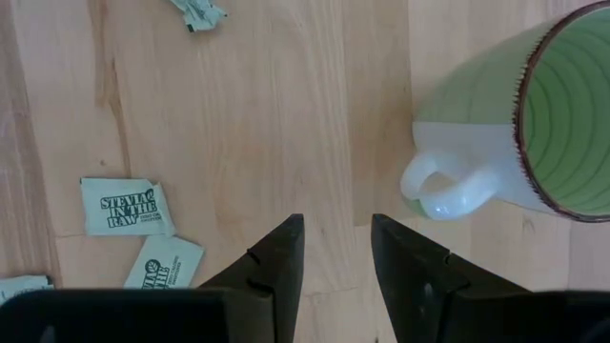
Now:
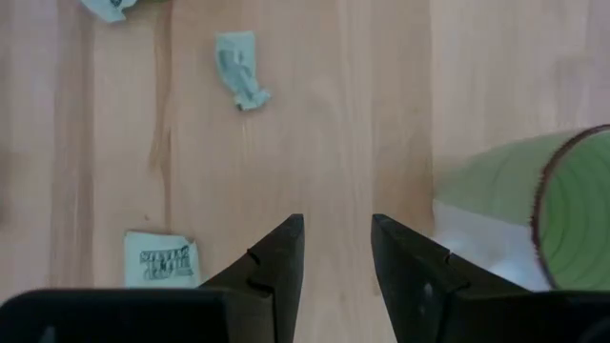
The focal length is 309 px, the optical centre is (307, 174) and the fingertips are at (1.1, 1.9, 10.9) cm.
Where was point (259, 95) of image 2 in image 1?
[212, 13]
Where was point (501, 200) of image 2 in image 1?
[483, 103]
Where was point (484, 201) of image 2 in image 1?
[465, 109]
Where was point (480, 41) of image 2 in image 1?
out of view
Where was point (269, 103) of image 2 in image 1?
[226, 23]
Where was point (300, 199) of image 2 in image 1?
[272, 137]
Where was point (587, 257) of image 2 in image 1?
[574, 159]
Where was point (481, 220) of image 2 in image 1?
[462, 130]
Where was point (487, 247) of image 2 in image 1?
[469, 158]
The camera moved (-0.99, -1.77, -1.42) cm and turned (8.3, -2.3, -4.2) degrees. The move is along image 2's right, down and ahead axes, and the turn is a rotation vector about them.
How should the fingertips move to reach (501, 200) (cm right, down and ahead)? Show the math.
Match in image 1: (483, 103)
Lens distortion: small
Without the rotation = (483, 103) rotated by (-8.3, 2.3, 4.2) degrees = (499, 161)
Parallax in y = 161 − 200 = -39 px
Pixels from centre = 161 − 174 = -13 px
Depth = (focal length × move down − pixels from centre × move ahead) ÷ parallax = (309 × (-1.77) − (-13) × (-1.42)) ÷ (-39) = (-546.93 − 18.46) ÷ (-39) = -565.39 ÷ (-39) = 14.5 cm
Right of the camera = (x − centre x) × depth ÷ focal length = (501 − 307) × 14.5 ÷ 309 = 9.1 cm
Down from the camera = (y − centre y) × depth ÷ focal length = (200 − 174) × 14.5 ÷ 309 = 1.2 cm
From the fingertips = (right, down, depth) − fingertips = (9.1, 1.2, 14.5) − (1.1, 1.9, 10.9) = (8.0, -0.7, 3.6) cm
Between the fingers? no
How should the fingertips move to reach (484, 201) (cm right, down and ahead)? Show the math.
Match in image 1: (465, 109)
Lens distortion: small
Without the rotation = (465, 109) rotated by (-8.3, 2.3, 4.2) degrees = (481, 166)
Parallax in y = 166 − 201 = -35 px
Pixels from centre = 166 − 174 = -8 px
Depth = (focal length × move down − pixels from centre × move ahead) ÷ parallax = (309 × (-1.77) − (-8) × (-1.42)) ÷ (-35) = (-546.93 − 11.36) ÷ (-35) = -558.29 ÷ (-35) = 16.0 cm
Right of the camera = (x − centre x) × depth ÷ focal length = (484 − 307) × 16.0 ÷ 309 = 9.2 cm
Down from the camera = (y − centre y) × depth ÷ focal length = (201 − 174) × 16.0 ÷ 309 = 1.4 cm
From the fingertips = (right, down, depth) − fingertips = (9.2, 1.4, 16.0) − (1.1, 1.9, 10.9) = (8.1, -0.5, 5.1) cm
Between the fingers? no
